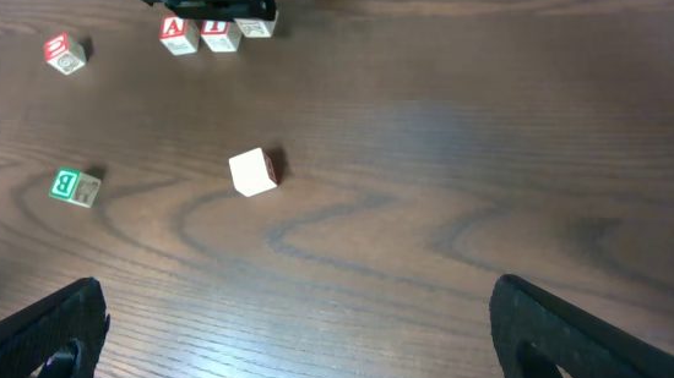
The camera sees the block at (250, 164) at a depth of 34.2cm.
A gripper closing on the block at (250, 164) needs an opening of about 3.5cm.
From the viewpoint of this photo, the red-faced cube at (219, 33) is 40.1cm away.
